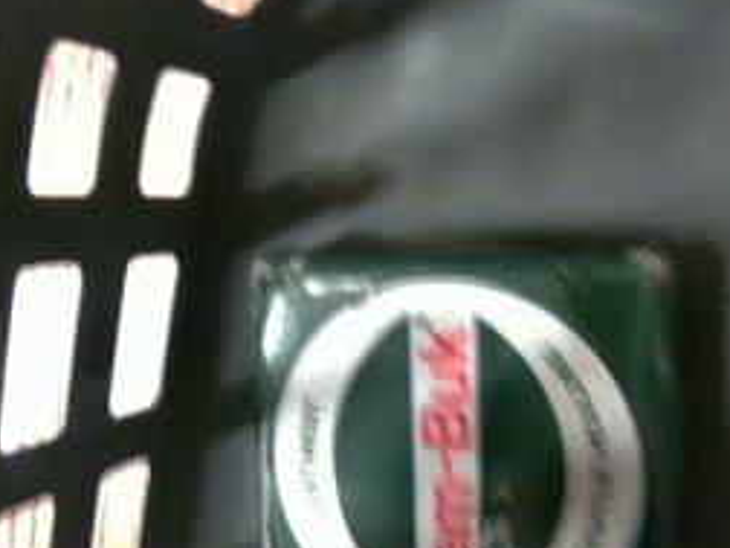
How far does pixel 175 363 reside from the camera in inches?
6.39

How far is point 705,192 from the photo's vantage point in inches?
5.78

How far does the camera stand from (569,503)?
0.433 feet

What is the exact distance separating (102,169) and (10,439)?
0.039 m

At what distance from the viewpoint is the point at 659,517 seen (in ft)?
0.423

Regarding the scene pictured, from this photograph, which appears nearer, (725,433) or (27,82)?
(27,82)

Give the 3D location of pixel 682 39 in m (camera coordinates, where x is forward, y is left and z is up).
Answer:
(0.146, -0.049, 0.036)

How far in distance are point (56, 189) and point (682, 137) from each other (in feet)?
0.306

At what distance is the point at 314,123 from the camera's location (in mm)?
164

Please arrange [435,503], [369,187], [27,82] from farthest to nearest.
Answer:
[369,187] → [435,503] → [27,82]

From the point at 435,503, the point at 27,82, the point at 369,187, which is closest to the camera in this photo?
the point at 27,82

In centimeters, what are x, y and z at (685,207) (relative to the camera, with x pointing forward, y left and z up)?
(14.8, -5.1, 1.1)

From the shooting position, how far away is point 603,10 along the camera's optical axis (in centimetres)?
14.8

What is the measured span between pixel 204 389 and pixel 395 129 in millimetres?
57

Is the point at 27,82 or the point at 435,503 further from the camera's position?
the point at 435,503

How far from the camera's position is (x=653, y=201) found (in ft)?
0.490

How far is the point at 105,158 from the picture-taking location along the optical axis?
13.3cm

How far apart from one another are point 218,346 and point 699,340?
83 mm

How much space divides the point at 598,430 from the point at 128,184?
0.250 feet

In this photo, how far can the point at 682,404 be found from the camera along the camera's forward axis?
0.151 m

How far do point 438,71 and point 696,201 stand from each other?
47 millimetres

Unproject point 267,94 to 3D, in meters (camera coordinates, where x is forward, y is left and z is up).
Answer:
(0.161, 0.016, 0.030)

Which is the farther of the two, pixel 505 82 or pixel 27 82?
pixel 505 82
